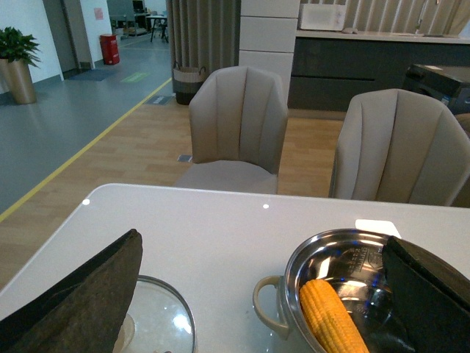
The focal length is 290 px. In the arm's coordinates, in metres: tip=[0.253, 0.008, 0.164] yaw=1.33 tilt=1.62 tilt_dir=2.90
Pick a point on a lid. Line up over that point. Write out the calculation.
Lid: at (158, 315)
Spot straight below the gripper: below the image
Error right in the image: about -0.116 m
Error up in the image: about 0.226 m
Image right, in the arm's axes = (cos(yaw), sin(yaw)) = (cos(1.33), sin(1.33)) = (0.238, 0.971)
Image up, in the arm's axes = (-sin(yaw), cos(yaw)) = (-0.971, 0.238)
Move = error right * image right + error up * image up = -0.116 * (0.238, 0.971) + 0.226 * (-0.971, 0.238) = (-0.247, -0.059) m
Goal = tip + move = (0.253, 0.008) + (-0.247, -0.059) = (0.006, -0.051) m
Length of the move = sqrt((-0.247)^2 + (-0.059)^2) = 0.254 m
Lined up already (within 0.02 m)? 0.254 >= 0.02, so no
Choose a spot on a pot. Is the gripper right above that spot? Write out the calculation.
Pot: at (294, 276)
Spot straight below the gripper: below the image
Error right in the image: about 0.076 m
Error up in the image: about 0.195 m
Image right, in the arm's axes = (cos(yaw), sin(yaw)) = (cos(1.33), sin(1.33)) = (0.238, 0.971)
Image up, in the arm's axes = (-sin(yaw), cos(yaw)) = (-0.971, 0.238)
Move = error right * image right + error up * image up = 0.076 * (0.238, 0.971) + 0.195 * (-0.971, 0.238) = (-0.171, 0.120) m
Goal = tip + move = (0.253, 0.008) + (-0.171, 0.120) = (0.082, 0.128) m
Length of the move = sqrt((-0.171)^2 + 0.120^2) = 0.209 m
Lined up (within 0.02 m)? 0.209 >= 0.02, so no
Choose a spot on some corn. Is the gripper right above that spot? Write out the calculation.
Corn: at (330, 321)
Spot straight below the gripper: below the image
Error right in the image: about 0.111 m
Error up in the image: about 0.145 m
Image right, in the arm's axes = (cos(yaw), sin(yaw)) = (cos(1.33), sin(1.33)) = (0.238, 0.971)
Image up, in the arm's axes = (-sin(yaw), cos(yaw)) = (-0.971, 0.238)
Move = error right * image right + error up * image up = 0.111 * (0.238, 0.971) + 0.145 * (-0.971, 0.238) = (-0.114, 0.142) m
Goal = tip + move = (0.253, 0.008) + (-0.114, 0.142) = (0.139, 0.150) m
Length of the move = sqrt((-0.114)^2 + 0.142^2) = 0.182 m
Lined up (within 0.02 m)? 0.182 >= 0.02, so no
